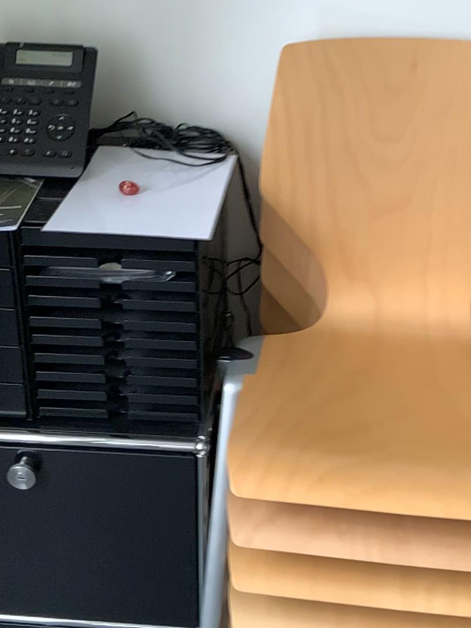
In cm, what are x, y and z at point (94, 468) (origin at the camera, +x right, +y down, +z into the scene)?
(-20, 22, 131)

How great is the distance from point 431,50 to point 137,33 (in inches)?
17.8

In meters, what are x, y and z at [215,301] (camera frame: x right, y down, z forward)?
(-0.03, -0.02, 1.59)

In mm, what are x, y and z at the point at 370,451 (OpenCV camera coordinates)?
(157, 159, 1079)

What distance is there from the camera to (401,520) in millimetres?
1086

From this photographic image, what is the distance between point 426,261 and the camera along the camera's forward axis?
1.36 m

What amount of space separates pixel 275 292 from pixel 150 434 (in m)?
0.30

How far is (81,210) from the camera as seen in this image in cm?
119

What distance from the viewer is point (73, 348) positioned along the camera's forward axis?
1.30m

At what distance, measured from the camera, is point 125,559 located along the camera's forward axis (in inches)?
53.1

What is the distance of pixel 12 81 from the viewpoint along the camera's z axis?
1.35 metres

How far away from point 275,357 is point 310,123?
0.34 metres

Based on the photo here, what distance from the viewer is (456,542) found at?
1066mm

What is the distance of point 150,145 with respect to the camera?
139 centimetres

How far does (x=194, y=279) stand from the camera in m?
1.22
